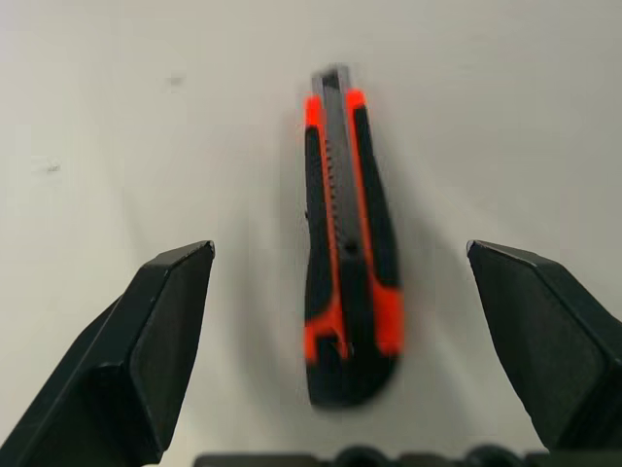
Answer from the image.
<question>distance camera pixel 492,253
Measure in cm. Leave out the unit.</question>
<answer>9.2</answer>
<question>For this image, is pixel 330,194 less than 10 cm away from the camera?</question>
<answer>no</answer>
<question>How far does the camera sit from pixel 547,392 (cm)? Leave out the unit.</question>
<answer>7.0</answer>
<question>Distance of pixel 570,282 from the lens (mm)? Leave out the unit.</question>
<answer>70</answer>
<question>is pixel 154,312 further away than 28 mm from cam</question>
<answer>yes</answer>
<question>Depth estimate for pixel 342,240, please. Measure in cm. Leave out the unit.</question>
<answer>13.9</answer>
